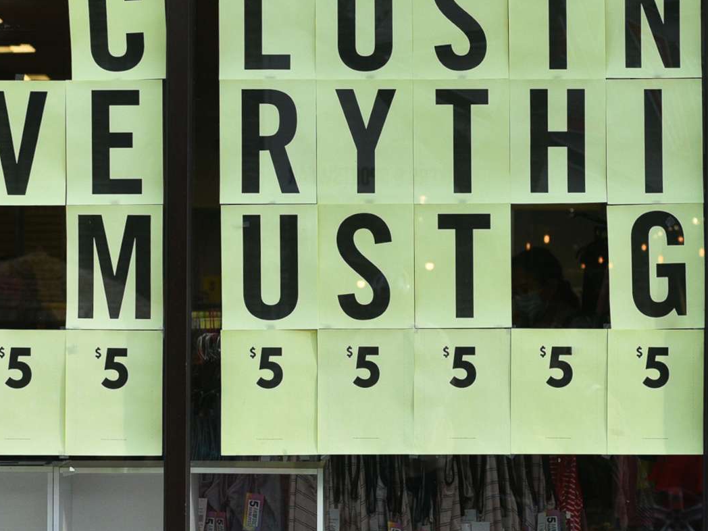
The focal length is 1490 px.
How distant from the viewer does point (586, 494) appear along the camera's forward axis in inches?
194

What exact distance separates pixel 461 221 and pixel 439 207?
0.28 feet

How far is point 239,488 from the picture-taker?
196 inches

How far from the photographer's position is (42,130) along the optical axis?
4940 mm

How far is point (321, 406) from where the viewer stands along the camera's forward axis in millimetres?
4880

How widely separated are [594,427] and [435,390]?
1.74 feet

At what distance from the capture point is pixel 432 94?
489cm

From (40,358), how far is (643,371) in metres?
1.96

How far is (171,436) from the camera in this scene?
4.79 metres

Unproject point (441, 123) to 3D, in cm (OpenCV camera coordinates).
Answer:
(29, -47, 489)

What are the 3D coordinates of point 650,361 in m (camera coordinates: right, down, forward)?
(0.96, 0.31, 4.78)

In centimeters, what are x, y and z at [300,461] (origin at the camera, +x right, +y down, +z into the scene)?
(-18, 66, 502)

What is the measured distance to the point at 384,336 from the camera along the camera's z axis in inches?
191

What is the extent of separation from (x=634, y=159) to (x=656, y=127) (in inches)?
4.9

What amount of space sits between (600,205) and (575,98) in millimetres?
361

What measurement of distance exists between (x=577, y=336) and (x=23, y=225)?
1849 mm

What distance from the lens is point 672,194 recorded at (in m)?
4.79

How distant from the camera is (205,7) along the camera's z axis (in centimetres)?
490
